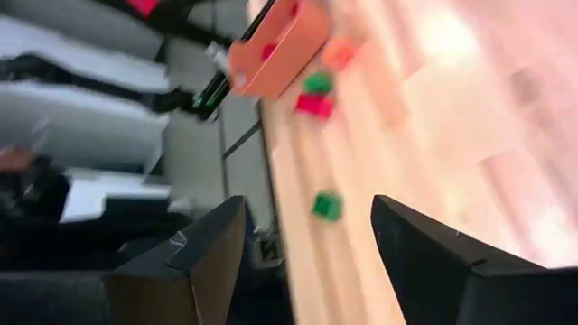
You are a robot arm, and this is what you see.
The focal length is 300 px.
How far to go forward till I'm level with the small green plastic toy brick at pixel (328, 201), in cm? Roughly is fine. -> 26 cm
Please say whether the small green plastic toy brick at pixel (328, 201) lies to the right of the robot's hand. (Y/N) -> Y
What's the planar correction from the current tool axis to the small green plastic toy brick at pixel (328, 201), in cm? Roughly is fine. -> 4 cm to the right, then 14 cm down
